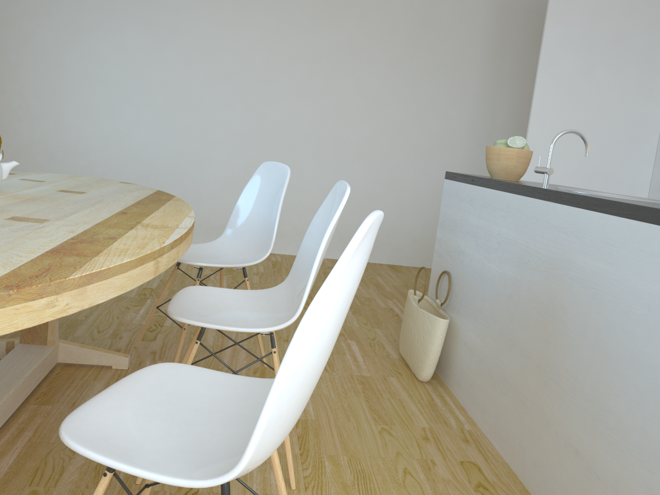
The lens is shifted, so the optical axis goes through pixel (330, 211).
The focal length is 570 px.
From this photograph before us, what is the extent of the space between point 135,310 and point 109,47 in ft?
8.54

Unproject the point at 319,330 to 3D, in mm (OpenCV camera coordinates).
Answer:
(-16, 182, 874)

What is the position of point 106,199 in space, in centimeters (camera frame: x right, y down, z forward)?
(-77, -4, 197)

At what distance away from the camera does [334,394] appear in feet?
7.69

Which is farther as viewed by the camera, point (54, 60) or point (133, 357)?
point (54, 60)

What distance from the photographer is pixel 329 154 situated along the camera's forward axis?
504cm

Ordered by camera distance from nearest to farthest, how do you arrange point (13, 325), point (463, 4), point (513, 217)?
point (13, 325), point (513, 217), point (463, 4)

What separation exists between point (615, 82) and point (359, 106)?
203 centimetres

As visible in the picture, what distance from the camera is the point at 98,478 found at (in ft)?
5.26

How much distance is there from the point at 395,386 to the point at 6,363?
1.53m

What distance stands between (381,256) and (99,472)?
3.79 meters

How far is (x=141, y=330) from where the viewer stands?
2794mm

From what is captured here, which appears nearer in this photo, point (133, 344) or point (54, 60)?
point (133, 344)

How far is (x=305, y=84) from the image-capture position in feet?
16.2

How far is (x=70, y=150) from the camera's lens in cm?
476

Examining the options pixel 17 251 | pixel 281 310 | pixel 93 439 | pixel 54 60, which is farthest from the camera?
pixel 54 60

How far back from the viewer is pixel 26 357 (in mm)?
2107

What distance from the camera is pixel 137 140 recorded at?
4819 millimetres

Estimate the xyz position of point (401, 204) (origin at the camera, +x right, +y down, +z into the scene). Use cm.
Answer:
(65, -6, 519)

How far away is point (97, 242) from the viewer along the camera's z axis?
1.27m

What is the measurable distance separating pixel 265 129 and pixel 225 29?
891 millimetres

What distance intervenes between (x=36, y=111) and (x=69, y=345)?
3.08 metres

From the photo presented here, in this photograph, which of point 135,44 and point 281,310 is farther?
point 135,44
